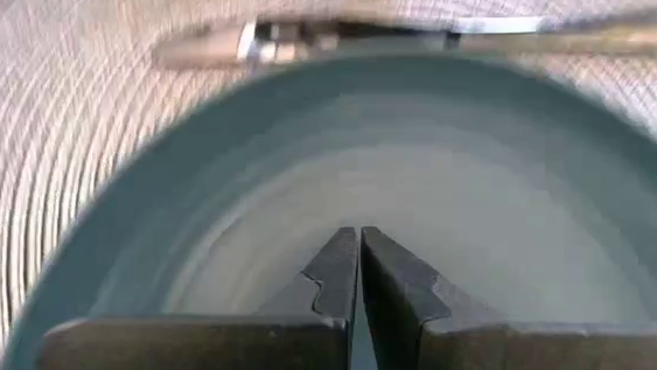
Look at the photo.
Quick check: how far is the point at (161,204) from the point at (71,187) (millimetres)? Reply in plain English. Somewhere around 36 millimetres.
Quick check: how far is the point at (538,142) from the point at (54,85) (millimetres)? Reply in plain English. Somewhere around 191 millimetres.
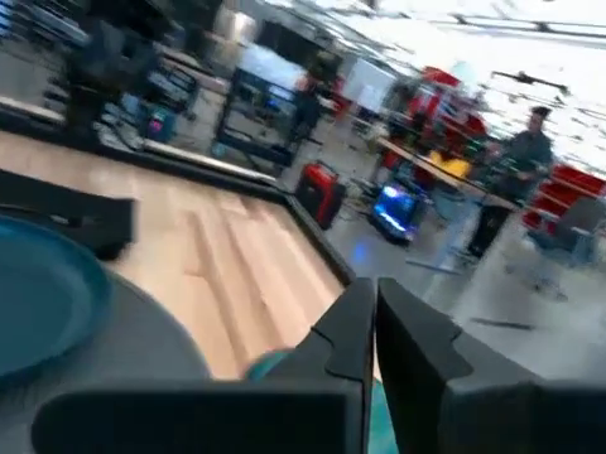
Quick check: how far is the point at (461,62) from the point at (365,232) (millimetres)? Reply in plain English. Somewhere around 2283 millimetres.
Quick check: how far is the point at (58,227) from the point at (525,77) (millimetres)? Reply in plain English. Somewhere around 4595 millimetres.
